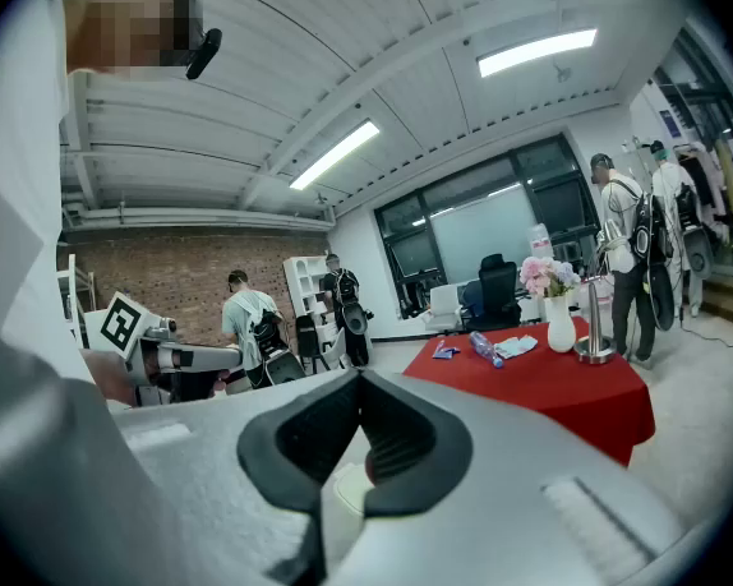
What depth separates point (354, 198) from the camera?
344.4 centimetres

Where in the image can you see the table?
(545, 378)

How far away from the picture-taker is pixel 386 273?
354.6 cm

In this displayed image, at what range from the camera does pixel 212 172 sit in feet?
5.402

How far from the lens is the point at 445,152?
2.453 metres

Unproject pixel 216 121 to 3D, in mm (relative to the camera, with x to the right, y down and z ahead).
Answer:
(-1351, -1526, 1055)

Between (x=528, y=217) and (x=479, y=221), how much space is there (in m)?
0.777

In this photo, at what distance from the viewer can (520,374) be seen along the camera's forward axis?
21.08 inches

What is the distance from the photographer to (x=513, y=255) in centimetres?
257.2

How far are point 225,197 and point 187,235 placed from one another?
780 millimetres

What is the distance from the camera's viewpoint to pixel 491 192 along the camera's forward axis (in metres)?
2.594

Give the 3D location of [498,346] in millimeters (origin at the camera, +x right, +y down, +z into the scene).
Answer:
(566, 237, 735)

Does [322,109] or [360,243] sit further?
[360,243]

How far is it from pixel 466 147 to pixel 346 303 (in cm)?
298.6

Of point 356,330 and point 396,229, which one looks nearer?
point 356,330

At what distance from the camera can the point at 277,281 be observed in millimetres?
2934

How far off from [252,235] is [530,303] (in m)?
4.312

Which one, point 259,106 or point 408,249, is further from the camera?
point 408,249
